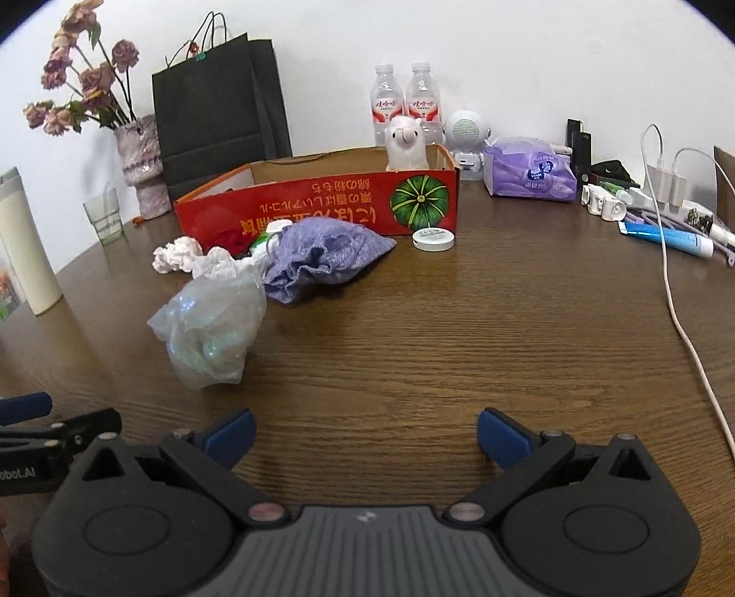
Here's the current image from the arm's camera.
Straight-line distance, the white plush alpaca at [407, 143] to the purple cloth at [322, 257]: 24 centimeters.
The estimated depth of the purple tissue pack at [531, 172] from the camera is 41 centimeters.
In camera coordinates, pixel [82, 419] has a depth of 13 centimeters.
